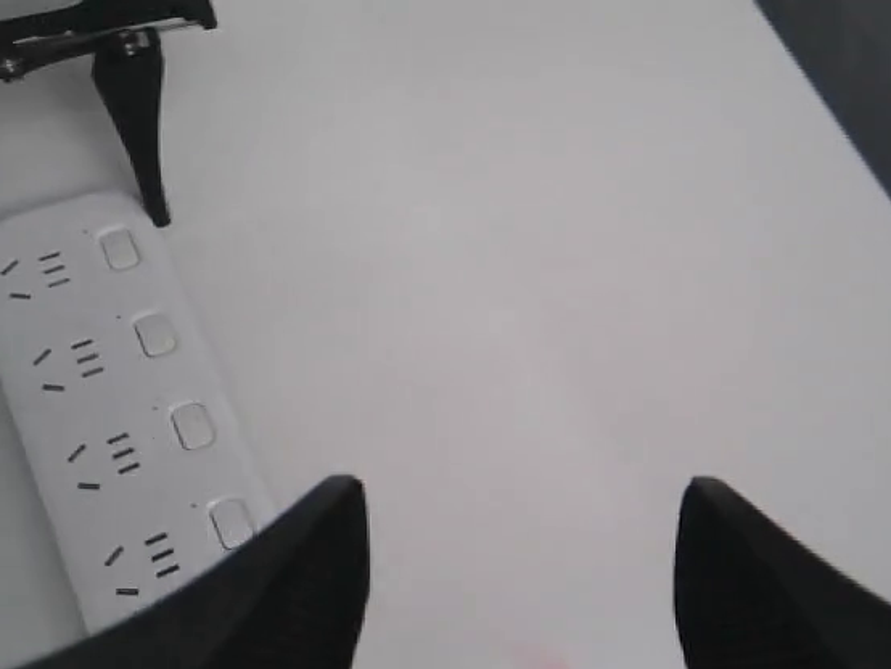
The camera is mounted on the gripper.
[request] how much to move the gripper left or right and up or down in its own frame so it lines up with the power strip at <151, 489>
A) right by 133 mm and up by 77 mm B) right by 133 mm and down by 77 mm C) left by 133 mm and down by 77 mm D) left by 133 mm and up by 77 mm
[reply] C
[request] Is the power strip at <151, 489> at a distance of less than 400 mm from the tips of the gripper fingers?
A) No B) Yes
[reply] B
